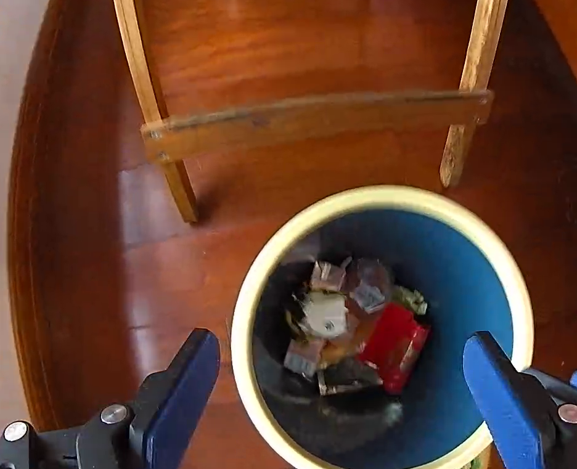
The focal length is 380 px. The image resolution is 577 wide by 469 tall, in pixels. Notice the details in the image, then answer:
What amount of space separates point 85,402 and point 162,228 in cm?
30.8

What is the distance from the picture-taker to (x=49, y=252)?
0.541 m

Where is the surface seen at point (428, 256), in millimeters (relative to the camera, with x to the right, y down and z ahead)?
(143, 23, 371)

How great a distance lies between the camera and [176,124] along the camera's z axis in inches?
15.59

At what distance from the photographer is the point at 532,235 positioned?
1.765ft

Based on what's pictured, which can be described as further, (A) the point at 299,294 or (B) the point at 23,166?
(B) the point at 23,166

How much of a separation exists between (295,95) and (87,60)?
42.9cm

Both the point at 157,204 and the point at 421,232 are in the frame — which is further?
the point at 157,204

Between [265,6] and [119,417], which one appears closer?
[119,417]

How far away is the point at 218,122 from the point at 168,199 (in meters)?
0.203

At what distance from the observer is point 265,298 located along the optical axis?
0.308 meters

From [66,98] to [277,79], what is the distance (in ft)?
1.330

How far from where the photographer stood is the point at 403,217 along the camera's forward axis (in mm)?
313

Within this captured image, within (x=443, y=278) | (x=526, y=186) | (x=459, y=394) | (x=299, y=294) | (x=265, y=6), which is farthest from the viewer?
(x=265, y=6)

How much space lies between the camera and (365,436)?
0.345 metres

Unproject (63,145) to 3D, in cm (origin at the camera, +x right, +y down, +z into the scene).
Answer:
(-40.7, -15.7, 57.9)

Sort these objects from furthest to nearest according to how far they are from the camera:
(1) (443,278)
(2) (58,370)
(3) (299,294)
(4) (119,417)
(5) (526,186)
(5) (526,186), (2) (58,370), (3) (299,294), (1) (443,278), (4) (119,417)

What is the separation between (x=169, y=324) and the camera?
0.524 m

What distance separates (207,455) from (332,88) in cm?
61.2

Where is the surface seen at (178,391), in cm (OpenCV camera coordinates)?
(-2.8, 3.9, 8.7)

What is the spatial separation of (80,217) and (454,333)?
22.41 inches

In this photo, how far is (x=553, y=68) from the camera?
606 millimetres

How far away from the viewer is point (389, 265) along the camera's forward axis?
448 millimetres
